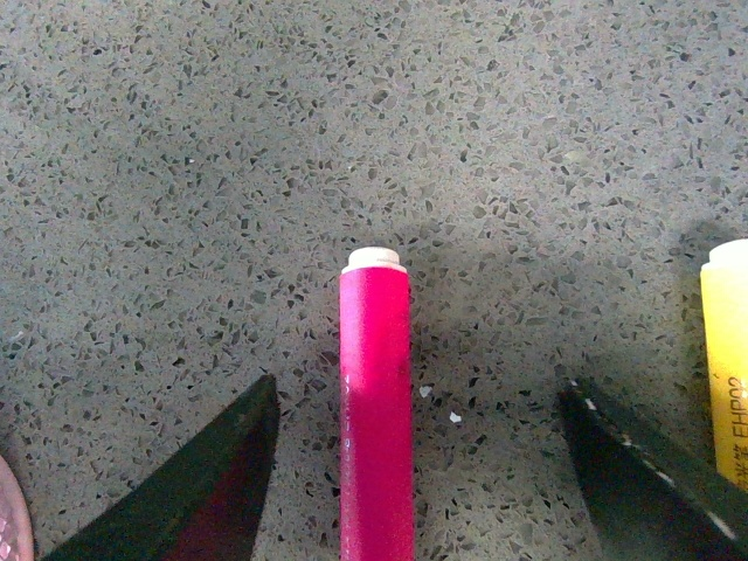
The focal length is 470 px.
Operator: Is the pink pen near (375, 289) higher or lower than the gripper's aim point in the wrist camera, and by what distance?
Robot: Up: 2.0 cm
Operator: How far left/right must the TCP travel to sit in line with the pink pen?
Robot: Left: 0.8 cm
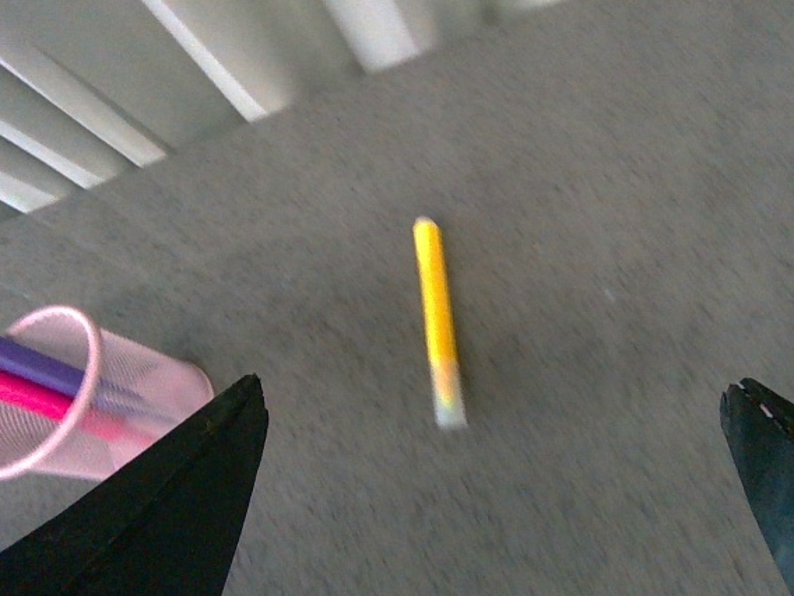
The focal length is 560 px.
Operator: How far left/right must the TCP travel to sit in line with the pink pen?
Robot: Left: 22.2 cm
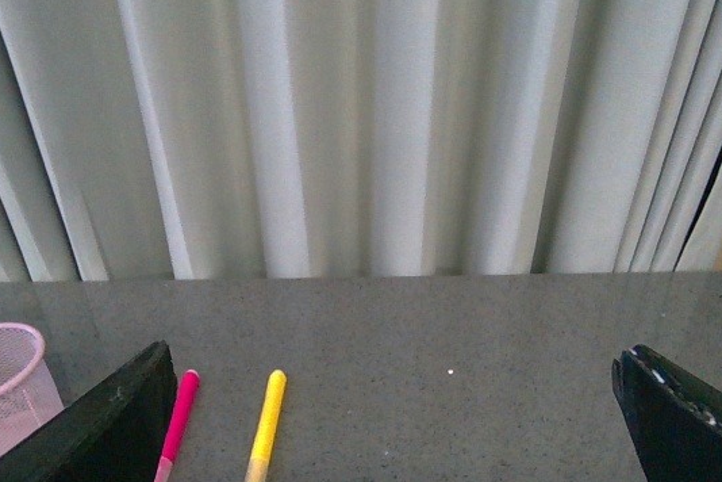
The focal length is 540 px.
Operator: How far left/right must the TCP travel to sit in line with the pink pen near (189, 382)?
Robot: Left: 15.0 cm
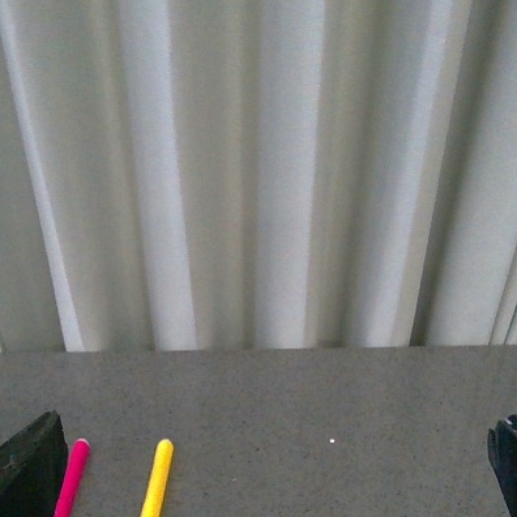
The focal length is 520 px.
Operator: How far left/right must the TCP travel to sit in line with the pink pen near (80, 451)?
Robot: Left: 15.0 cm
